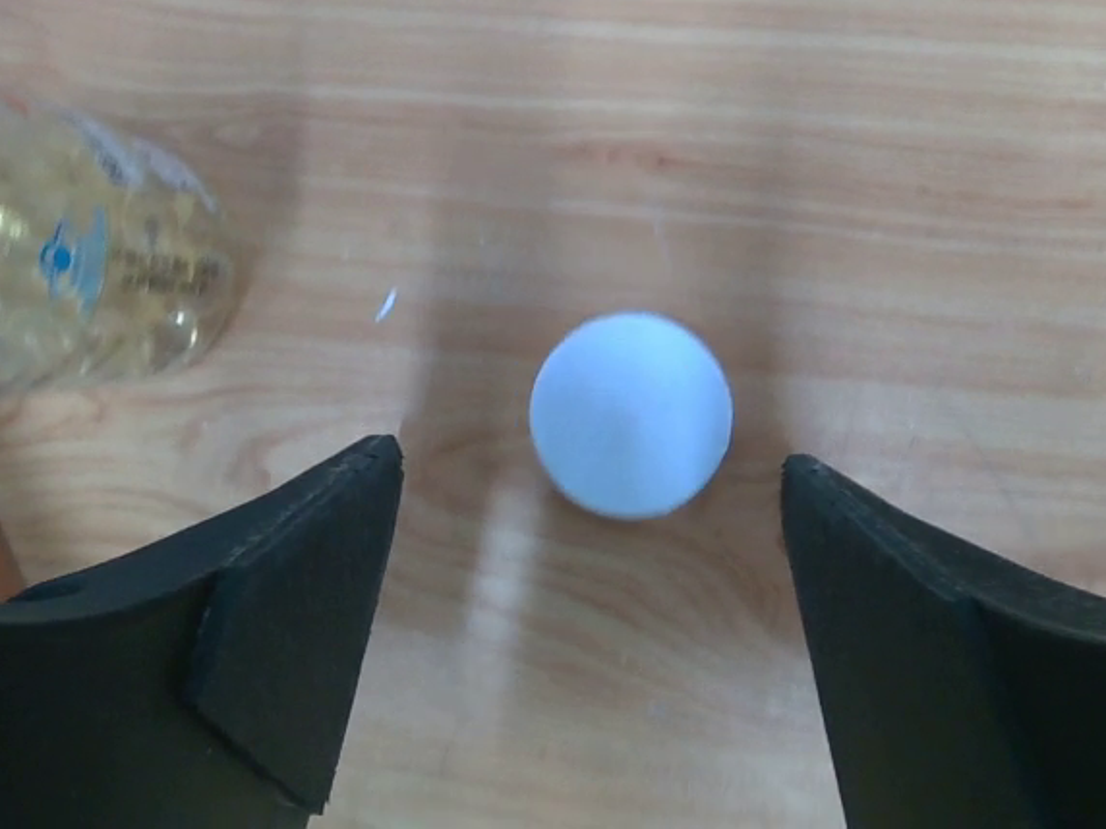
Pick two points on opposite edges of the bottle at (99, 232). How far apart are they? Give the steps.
Physical span ≈ 4.5 cm
Endpoints: (99, 122), (99, 379)
Span in the image = 379 - 122 = 257 px
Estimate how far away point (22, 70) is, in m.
0.159
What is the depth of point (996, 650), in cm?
7.0
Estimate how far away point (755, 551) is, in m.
0.156
